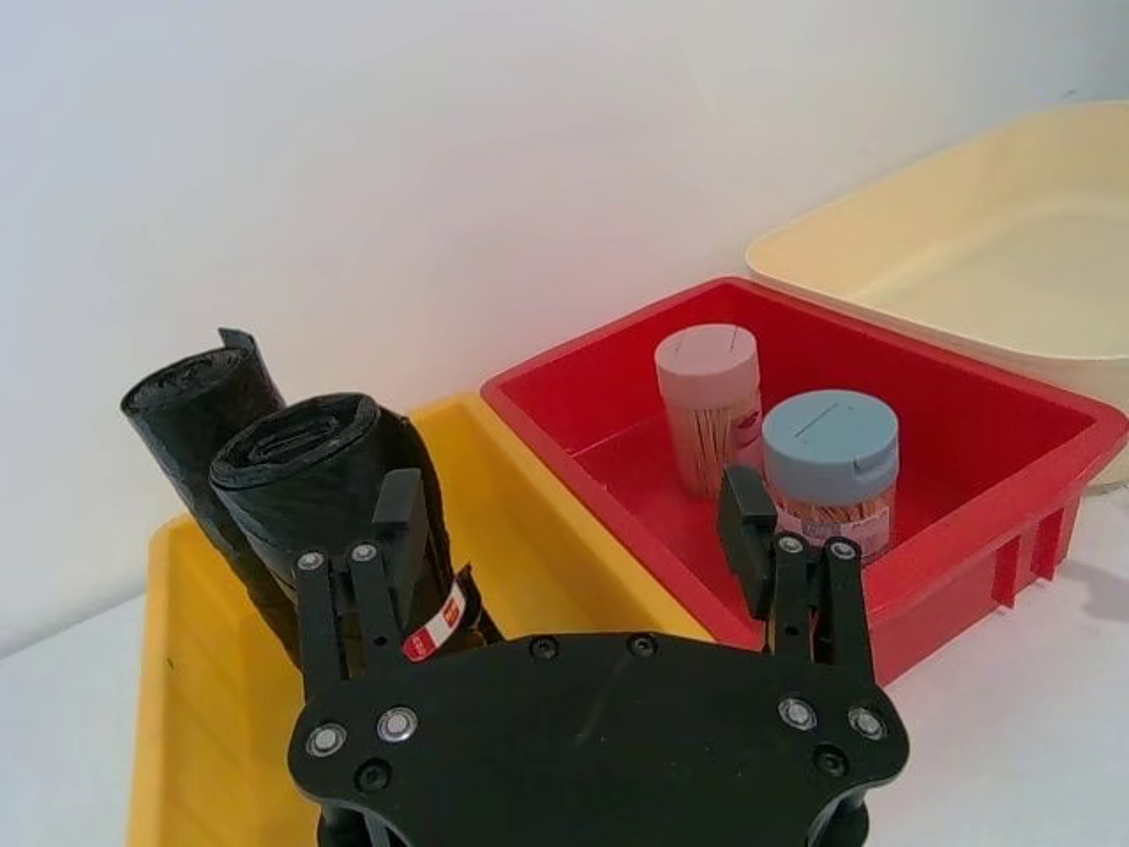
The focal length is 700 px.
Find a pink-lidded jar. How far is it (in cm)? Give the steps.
Position in the image: (710, 406)
Endpoints: (668, 418), (760, 405)
Size in the image = √((760 - 668)² + (418 - 405)²) = 93 px
Actual size ≈ 4.5 cm
Distance from the camera = focal length · actual size / size in the image = 700 · 4.5 / 93 = 33.9 cm
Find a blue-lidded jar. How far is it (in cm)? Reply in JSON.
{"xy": [829, 466], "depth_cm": 24.8}
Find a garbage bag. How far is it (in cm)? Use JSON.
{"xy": [309, 466], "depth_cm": 17.4}
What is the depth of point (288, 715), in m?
0.31
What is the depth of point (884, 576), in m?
0.22
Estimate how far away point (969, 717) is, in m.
0.24
